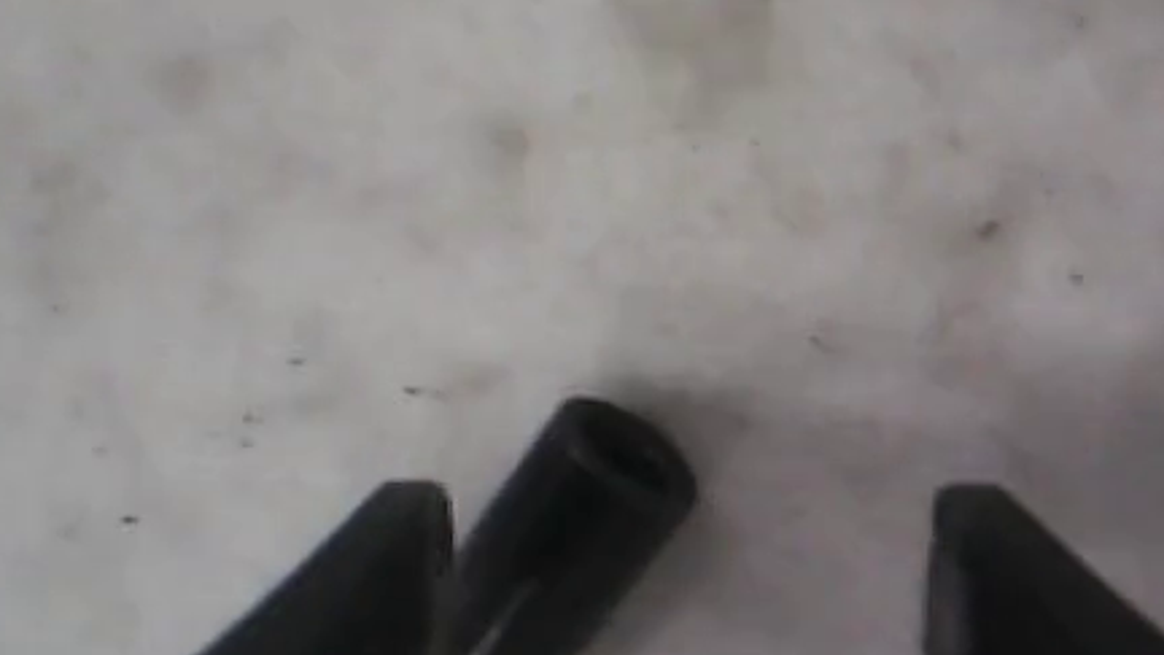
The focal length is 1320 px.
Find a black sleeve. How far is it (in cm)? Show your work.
Position in the image: (567, 559)
Endpoints: (477, 521), (610, 621)
Span in pixels = √((610 − 477)² + (621 − 521)²) = 166 px
Actual span ≈ 1.8 cm
Depth = focal length × actual span / span in pixels = 1320 × 1.8 / 166 = 14.3 cm
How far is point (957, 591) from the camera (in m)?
0.108
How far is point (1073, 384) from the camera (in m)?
0.135
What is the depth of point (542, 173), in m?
0.147
